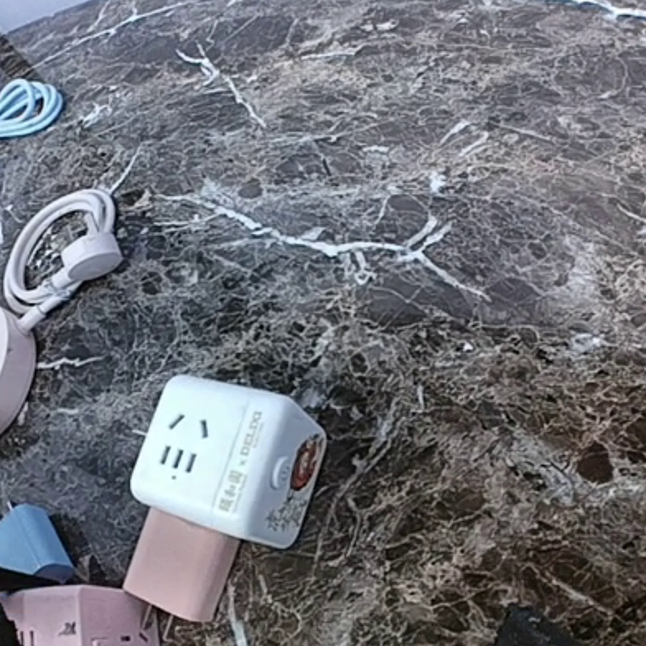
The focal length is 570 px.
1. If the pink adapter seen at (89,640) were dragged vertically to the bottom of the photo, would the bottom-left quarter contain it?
Yes
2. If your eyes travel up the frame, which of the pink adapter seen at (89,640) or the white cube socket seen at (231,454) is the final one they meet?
The white cube socket
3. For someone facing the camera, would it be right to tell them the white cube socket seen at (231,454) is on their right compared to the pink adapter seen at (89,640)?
No
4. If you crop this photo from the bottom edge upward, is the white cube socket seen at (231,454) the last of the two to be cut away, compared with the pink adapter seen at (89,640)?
Yes
